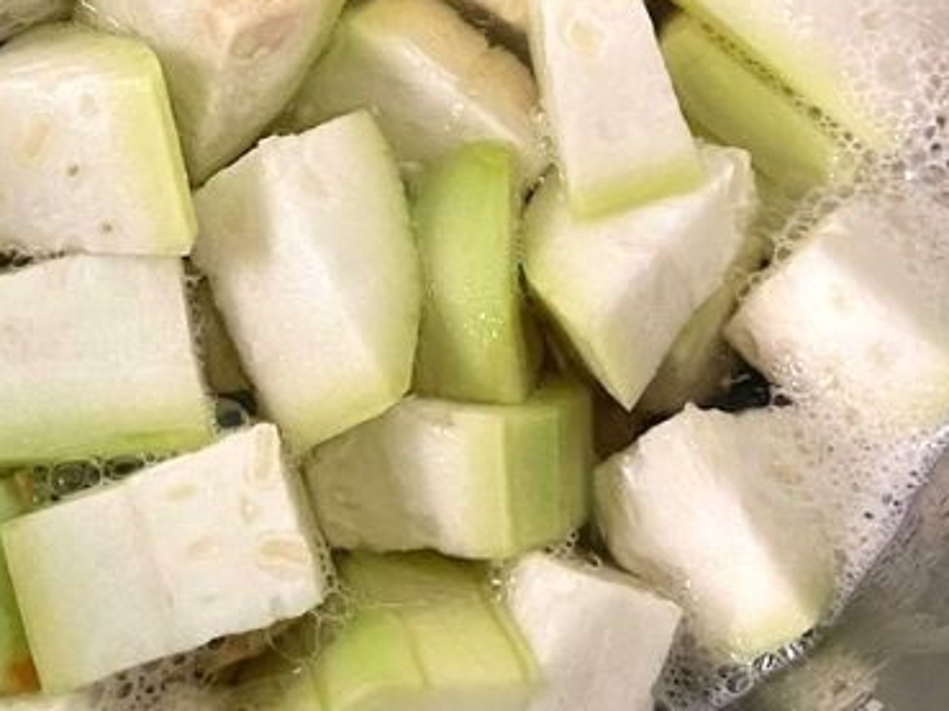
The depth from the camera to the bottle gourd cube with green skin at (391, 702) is 33.7 centimeters.
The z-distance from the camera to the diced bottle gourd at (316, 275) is 34.5 centimeters.
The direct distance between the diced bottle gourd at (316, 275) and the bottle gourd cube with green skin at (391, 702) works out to 4.7 centimeters.
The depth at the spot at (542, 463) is 34.9 centimeters.
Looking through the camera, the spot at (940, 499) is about 36.1 centimeters away.
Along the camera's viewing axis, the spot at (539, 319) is 36.2 centimeters out.
